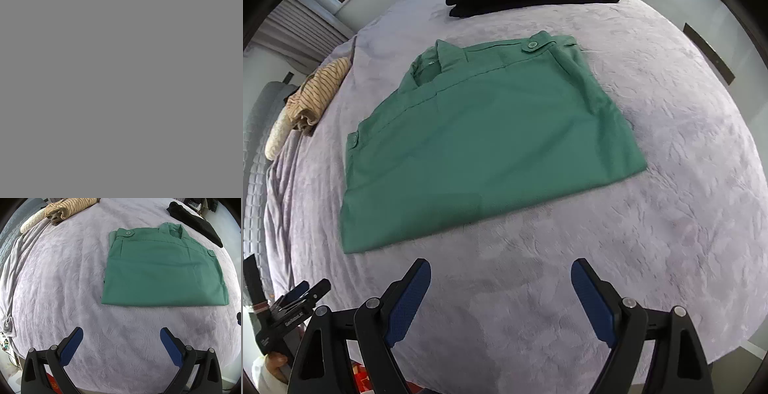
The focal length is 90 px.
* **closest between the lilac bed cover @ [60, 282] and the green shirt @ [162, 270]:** The green shirt.
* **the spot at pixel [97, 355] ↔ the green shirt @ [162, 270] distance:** 28 centimetres.
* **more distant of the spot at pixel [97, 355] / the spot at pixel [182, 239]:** The spot at pixel [182, 239].
